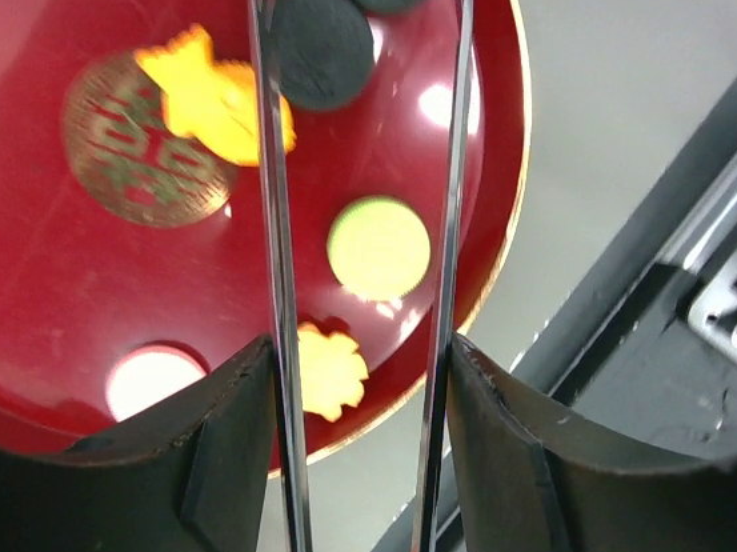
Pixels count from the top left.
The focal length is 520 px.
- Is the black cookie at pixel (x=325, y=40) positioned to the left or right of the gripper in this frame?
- Left.
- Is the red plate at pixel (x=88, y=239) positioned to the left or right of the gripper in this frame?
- Left.
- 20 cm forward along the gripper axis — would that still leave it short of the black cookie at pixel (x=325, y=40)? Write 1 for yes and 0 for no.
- 0
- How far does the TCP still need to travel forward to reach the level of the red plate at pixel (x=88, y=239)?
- 6.9 cm.
